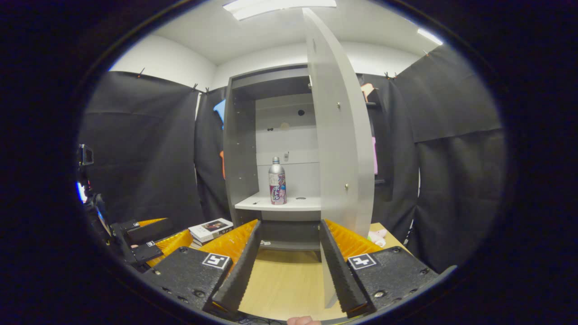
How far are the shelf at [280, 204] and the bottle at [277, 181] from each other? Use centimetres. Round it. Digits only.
11
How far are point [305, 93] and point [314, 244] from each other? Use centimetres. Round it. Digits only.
86
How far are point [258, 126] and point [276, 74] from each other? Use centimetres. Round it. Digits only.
36
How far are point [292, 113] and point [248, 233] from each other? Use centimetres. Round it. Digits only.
74
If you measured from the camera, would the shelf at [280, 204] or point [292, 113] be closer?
shelf at [280, 204]
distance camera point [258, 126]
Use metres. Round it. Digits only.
0.78
